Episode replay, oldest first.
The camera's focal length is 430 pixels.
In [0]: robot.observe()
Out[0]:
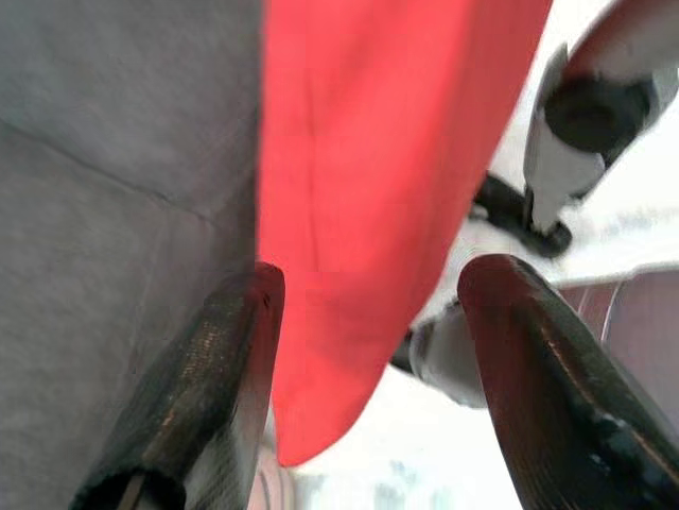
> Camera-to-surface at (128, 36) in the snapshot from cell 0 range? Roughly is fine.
~0.32 metres
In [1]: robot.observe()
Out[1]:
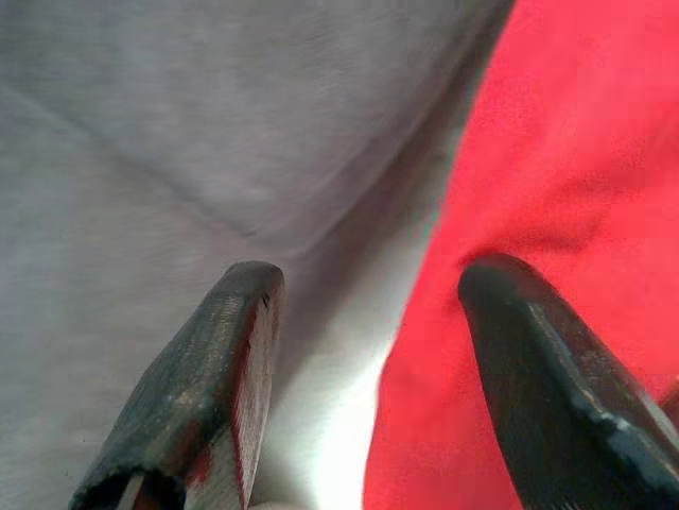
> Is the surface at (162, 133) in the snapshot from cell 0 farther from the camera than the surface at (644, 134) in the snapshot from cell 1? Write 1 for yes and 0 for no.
1
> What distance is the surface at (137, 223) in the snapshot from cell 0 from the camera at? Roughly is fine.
~0.34 metres
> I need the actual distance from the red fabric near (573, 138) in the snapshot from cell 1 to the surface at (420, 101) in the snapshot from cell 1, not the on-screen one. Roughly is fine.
~0.30 metres
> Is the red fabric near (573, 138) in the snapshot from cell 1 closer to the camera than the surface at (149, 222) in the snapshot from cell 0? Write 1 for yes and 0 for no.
1
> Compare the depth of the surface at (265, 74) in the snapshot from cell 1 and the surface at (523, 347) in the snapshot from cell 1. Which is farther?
the surface at (265, 74) in the snapshot from cell 1
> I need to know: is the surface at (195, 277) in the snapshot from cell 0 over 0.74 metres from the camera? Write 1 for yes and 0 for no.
0
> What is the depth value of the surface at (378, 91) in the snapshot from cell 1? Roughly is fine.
~0.34 metres
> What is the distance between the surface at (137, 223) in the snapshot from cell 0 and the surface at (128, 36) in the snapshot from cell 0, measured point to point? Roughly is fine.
~0.14 metres
